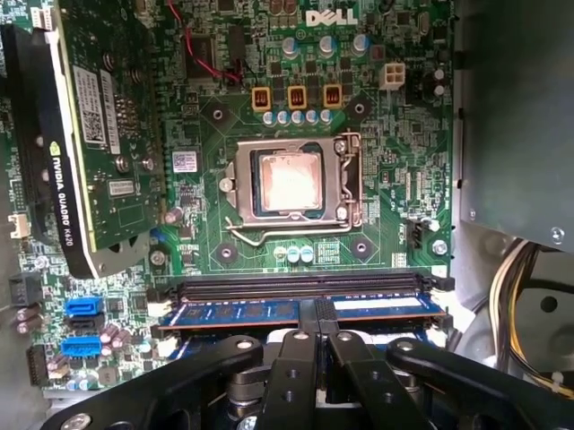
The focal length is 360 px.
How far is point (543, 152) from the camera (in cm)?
13.5
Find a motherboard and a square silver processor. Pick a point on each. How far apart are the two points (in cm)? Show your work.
Motherboard: pixel (249, 138), depth ≈ 18.8 cm
Square silver processor: pixel (290, 175), depth ≈ 18.8 cm
Offset across the image ≈ 2.9 cm
Depth offset = 18.8 - 18.8 = 0.0 cm
Total distance = sqrt(offset across the image^2 + depth offset^2) = sqrt(2.9^2 + 0.0^2) = 2.9 cm
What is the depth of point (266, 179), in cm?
18.8
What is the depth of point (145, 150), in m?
0.17
